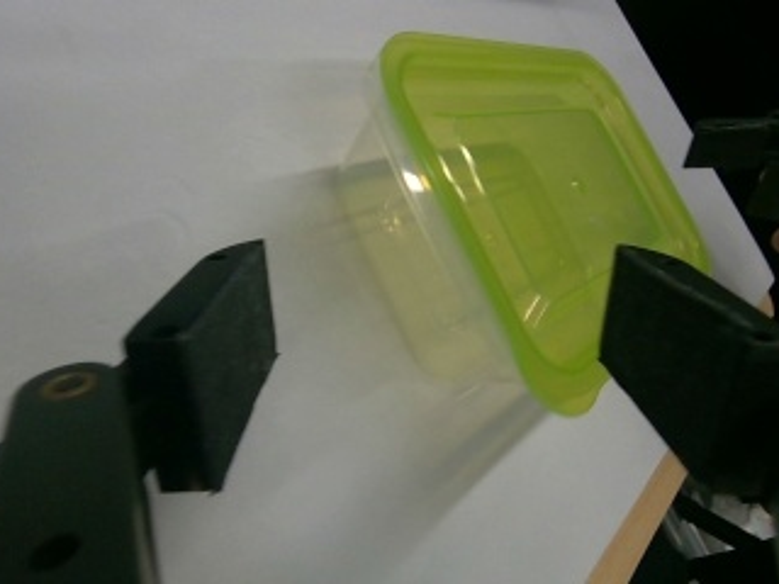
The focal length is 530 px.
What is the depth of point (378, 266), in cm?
17.8
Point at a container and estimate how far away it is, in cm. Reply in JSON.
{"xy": [492, 278], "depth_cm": 13.1}
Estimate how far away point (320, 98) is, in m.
0.192
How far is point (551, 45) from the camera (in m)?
0.346
